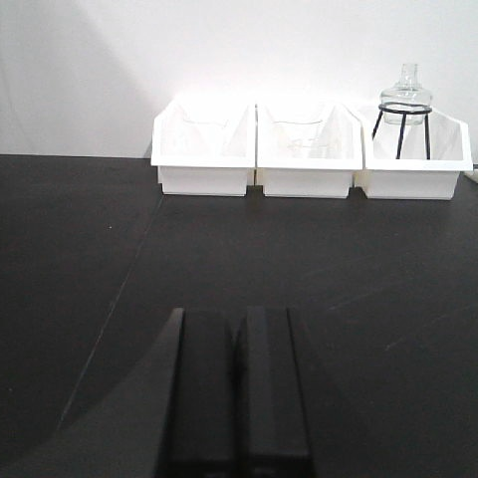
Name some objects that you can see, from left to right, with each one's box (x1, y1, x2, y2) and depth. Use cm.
white plastic bin: [151, 97, 256, 196], 87.2 cm
white plastic bin: [257, 101, 362, 198], 88.2 cm
white plastic bin: [356, 106, 473, 200], 71.4 cm
black metal tripod stand: [371, 102, 432, 159], 73.1 cm
clear glass flask: [380, 64, 432, 125], 73.0 cm

